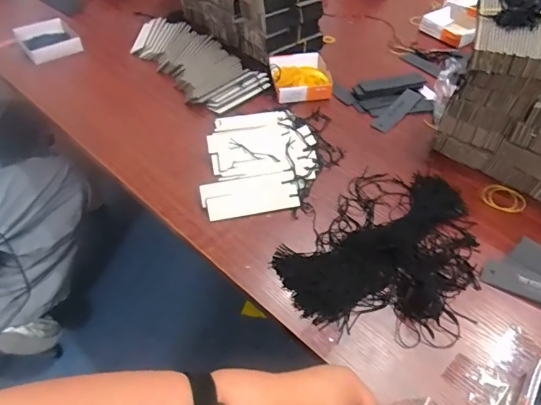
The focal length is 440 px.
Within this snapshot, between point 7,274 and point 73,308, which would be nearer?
point 7,274

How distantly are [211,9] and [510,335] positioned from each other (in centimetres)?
80.4

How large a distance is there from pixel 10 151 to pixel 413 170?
0.995m

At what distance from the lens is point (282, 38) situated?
85.0cm

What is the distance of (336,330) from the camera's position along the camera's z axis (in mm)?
494

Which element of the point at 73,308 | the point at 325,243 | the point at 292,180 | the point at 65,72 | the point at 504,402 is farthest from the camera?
the point at 73,308

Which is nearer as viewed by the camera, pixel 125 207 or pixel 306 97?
pixel 306 97

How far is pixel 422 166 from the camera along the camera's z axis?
2.256 feet

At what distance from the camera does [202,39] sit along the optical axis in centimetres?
90.6

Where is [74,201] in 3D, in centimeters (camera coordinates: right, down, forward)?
(-45.2, -0.2, 101.5)

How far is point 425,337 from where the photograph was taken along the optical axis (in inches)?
19.24

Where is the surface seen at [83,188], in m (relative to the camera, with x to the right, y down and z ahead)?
(-0.439, -0.033, 1.033)

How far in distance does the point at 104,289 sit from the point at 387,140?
0.984 meters

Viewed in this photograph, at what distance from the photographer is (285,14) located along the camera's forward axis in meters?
0.824

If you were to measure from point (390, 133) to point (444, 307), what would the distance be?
339mm

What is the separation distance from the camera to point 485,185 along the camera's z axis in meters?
0.663

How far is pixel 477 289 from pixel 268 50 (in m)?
0.571

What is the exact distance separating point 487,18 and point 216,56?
481 millimetres

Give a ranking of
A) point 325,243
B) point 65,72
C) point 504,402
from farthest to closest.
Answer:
point 65,72, point 325,243, point 504,402

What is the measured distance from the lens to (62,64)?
0.919 metres

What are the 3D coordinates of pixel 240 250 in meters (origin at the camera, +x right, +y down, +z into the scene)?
(-0.039, 0.062, 0.567)

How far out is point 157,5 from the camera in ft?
3.644
